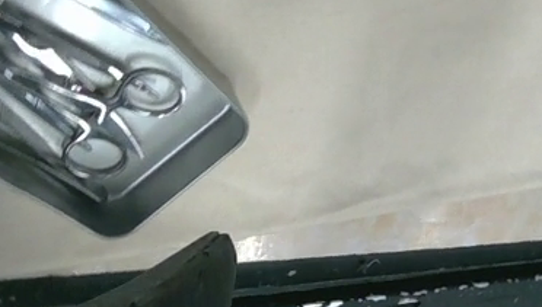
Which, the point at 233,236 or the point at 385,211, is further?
the point at 385,211

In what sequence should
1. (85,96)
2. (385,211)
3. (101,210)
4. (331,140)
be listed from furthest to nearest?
(385,211)
(331,140)
(101,210)
(85,96)

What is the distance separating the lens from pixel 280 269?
0.39 metres

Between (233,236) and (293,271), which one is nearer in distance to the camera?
(233,236)

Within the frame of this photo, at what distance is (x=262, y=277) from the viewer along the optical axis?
1.299ft

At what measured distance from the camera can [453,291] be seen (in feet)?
1.50

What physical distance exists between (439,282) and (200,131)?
236 millimetres

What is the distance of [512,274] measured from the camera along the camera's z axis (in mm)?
476

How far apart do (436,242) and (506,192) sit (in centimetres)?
5.9

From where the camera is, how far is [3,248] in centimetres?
31.8

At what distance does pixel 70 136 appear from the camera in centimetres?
29.6

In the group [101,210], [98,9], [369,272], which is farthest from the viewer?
[369,272]

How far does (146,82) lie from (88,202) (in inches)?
2.60

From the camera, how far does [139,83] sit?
29.1 cm

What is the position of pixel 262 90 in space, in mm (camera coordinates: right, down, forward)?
(-3, -30, 310)

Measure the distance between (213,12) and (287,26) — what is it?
35 millimetres

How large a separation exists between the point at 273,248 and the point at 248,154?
7.4 centimetres

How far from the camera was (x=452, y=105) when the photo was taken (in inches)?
13.77

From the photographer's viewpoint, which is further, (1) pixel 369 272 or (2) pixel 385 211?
(1) pixel 369 272

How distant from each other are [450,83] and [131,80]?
6.58 inches

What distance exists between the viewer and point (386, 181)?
0.37 metres

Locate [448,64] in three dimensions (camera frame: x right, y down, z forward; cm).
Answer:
(9.6, -4.8, 33.2)

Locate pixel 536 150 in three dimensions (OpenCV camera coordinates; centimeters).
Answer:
(17.6, -0.2, 39.5)
